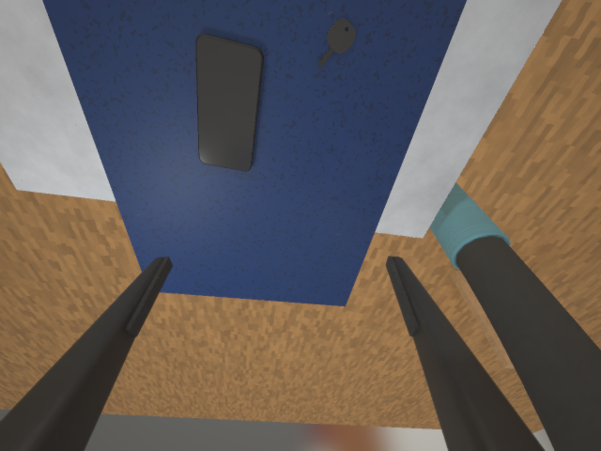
- Please tell me the depth of the phone at (x=227, y=101) as seen from the camera. Tell me briefly.
- Maybe 29.6 centimeters.
- Quick one: point (x=513, y=158) or point (x=365, y=62), which is farther out from the camera? Tell me briefly.
- Point (x=513, y=158) is the more distant one.
- Depth to the key at (x=338, y=38), please. Tell me briefly.
- Depth: 26.5 centimeters.
- So which is further, point (x=226, y=88) or point (x=183, y=235)? Tell me briefly.
- That's point (x=183, y=235).
- what is distance of point (x=331, y=79) to the camera
Tell me briefly.
- About 29.0 centimeters from the camera.
- Which of the two, point (x=168, y=31) or point (x=137, y=233), is further from the camera? Tell me briefly.
- It would be point (x=137, y=233).
- How far apart are the key at (x=338, y=38) and the phone at (x=227, y=101) in real space, point to point? Tell me briefly.
- Somewhere around 13.3 centimeters.
